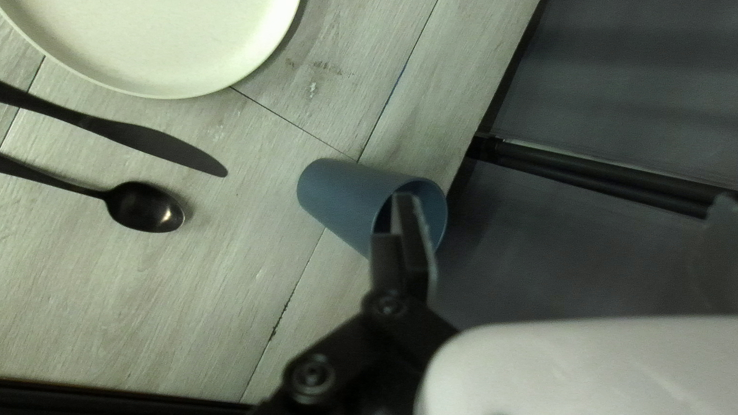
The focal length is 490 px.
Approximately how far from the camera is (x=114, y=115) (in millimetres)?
401

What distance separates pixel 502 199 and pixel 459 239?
0.277 feet

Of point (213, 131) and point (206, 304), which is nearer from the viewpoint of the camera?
point (213, 131)

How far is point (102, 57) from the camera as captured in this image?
380 mm

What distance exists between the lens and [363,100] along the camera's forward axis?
547mm

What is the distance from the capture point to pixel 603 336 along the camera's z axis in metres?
0.082

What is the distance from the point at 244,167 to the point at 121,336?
0.643 feet

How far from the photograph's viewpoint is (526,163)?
0.703 m

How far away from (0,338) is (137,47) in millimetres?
265

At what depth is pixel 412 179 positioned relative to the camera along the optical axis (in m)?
0.415

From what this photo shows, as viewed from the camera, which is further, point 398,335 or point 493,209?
point 493,209

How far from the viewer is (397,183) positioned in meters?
0.409

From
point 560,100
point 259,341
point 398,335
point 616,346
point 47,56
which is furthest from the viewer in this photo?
point 560,100

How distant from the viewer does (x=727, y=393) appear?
7.3 cm

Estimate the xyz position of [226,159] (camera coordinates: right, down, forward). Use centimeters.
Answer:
(-13.7, -4.7, 46.9)

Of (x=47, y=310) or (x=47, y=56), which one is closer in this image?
(x=47, y=56)

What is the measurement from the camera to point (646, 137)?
59.4cm

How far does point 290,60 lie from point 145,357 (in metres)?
0.325

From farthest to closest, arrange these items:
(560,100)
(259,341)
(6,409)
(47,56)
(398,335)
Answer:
(560,100) → (259,341) → (6,409) → (47,56) → (398,335)

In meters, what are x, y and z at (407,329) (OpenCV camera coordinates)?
(0.008, 0.025, 0.102)

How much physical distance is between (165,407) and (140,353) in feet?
0.214

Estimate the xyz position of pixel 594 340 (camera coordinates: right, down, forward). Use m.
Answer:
(0.037, 0.022, 0.081)

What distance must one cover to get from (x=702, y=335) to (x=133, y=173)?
0.431 meters
